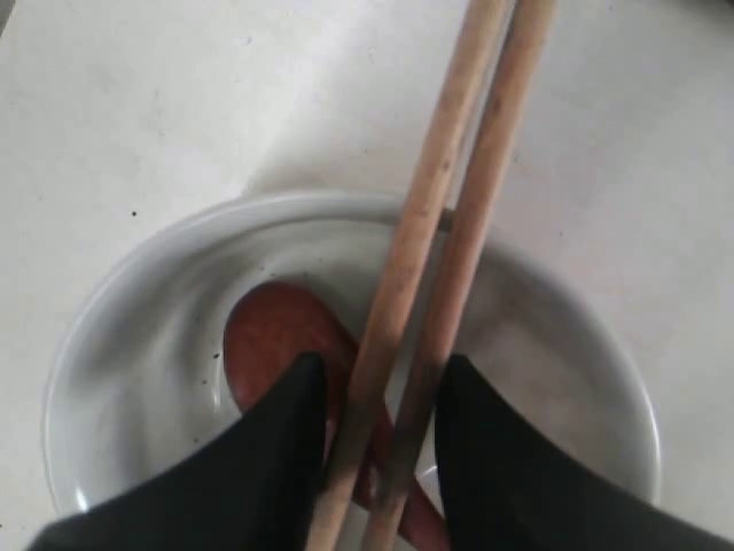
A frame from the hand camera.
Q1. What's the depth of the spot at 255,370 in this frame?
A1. ~14.5cm

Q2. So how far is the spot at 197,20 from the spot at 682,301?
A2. ~15.4cm

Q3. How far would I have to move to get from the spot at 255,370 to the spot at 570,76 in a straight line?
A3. ~11.1cm

